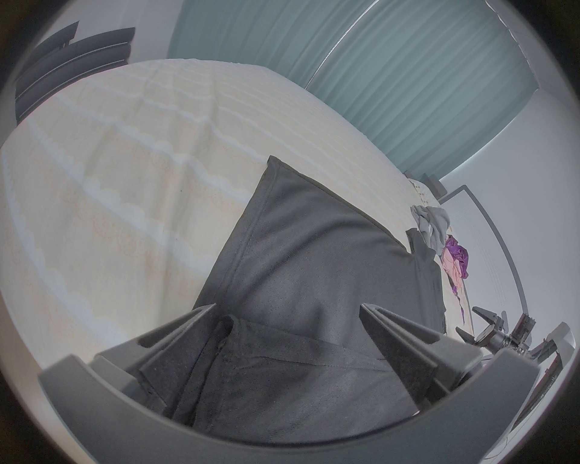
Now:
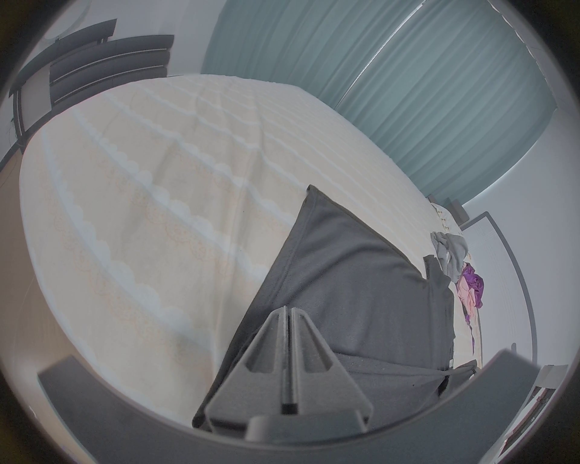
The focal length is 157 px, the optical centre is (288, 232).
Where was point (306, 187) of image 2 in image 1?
[266, 158]
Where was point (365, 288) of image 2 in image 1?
[344, 270]
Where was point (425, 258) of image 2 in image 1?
[408, 232]
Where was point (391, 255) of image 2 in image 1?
[372, 230]
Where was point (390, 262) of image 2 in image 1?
[371, 237]
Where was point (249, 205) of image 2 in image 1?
[190, 183]
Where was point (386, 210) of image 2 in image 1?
[362, 184]
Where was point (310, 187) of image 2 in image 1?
[270, 158]
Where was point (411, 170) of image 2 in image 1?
[387, 148]
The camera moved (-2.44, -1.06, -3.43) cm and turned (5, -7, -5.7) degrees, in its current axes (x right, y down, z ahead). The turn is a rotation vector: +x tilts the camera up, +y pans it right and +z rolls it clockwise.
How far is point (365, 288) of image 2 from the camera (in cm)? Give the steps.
Same point in image 1: (344, 270)
Lens distortion: too large to triangulate
Depth ≈ 18.8 cm
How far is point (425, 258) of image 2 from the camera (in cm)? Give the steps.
Same point in image 1: (408, 232)
Lens distortion: too large to triangulate
Depth ≈ 35.9 cm
